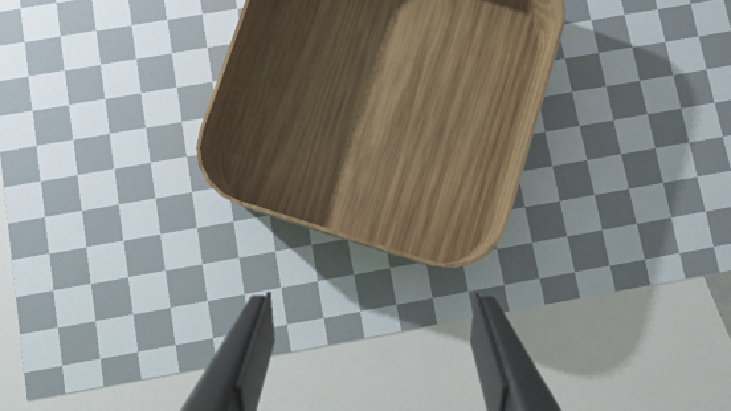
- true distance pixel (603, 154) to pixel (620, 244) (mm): 63
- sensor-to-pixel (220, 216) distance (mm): 368
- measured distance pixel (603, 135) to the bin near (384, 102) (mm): 155
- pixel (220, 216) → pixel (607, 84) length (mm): 285
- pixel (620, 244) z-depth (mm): 364
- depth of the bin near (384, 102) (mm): 372
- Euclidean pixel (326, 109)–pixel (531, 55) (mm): 149
